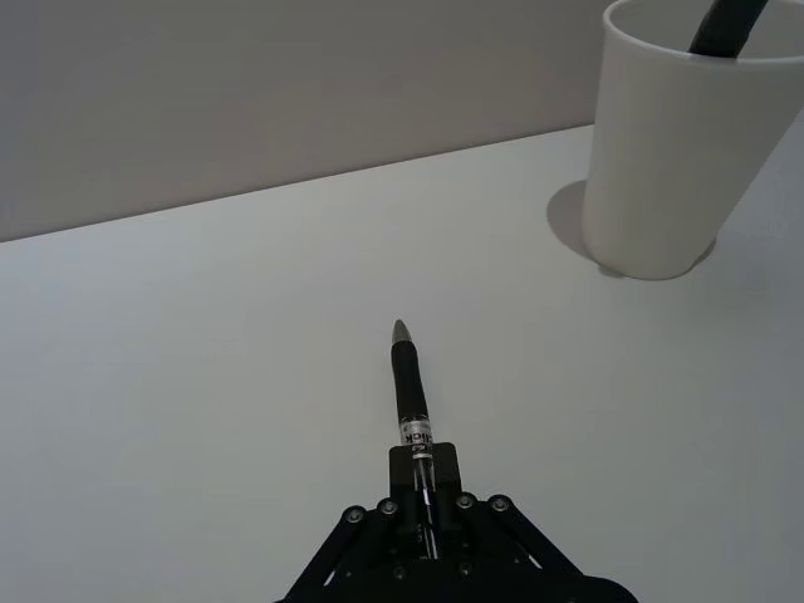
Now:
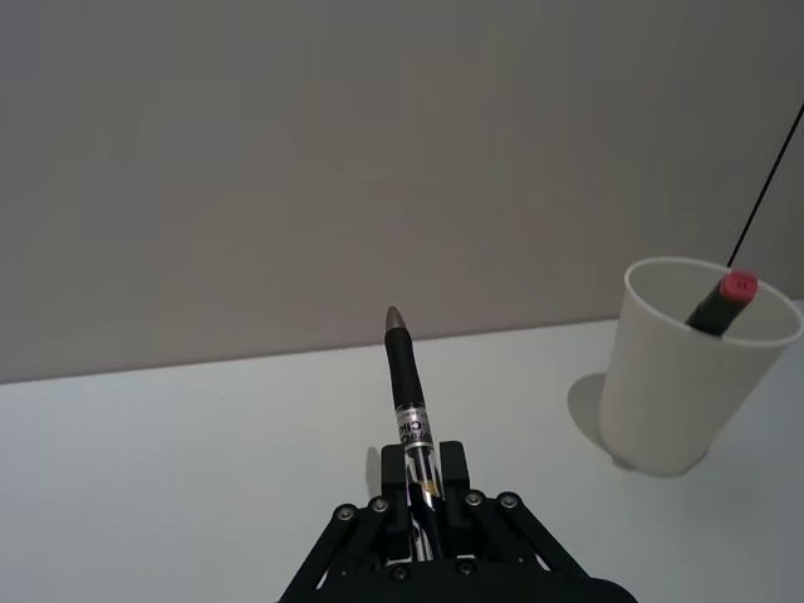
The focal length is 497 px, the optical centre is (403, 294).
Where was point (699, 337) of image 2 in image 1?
[706, 65]
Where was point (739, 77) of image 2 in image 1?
out of view
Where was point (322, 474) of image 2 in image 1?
[250, 321]
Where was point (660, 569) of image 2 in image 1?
[656, 377]
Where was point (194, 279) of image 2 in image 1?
[61, 112]
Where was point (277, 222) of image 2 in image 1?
[146, 19]
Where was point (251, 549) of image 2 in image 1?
[167, 409]
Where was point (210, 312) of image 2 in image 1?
[98, 156]
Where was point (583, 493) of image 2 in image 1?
[564, 307]
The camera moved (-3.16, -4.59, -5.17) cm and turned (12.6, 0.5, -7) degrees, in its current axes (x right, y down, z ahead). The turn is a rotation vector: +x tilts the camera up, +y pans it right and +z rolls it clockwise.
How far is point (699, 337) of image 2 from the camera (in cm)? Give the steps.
Match in image 1: (706, 65)
Lens distortion: small
With the camera's turn undone = (706, 65) rotated by (-12.6, -0.5, 7) degrees = (699, 222)
Parallax in y = 222 - 337 = -115 px
Pixels from centre = 222 - 294 = -72 px
Depth = (focal length · move down - pixels from centre · move ahead) / parallax = (497 · (-4.59) - (-72) · (-5.17)) / (-115) = (-2281.23 - 372.24) / (-115) = -2653.47 / (-115) = 23.1 cm
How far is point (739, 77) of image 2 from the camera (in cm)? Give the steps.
Match in image 1: out of view, so can't triangulate
Depth by eye ≈ 32.2 cm
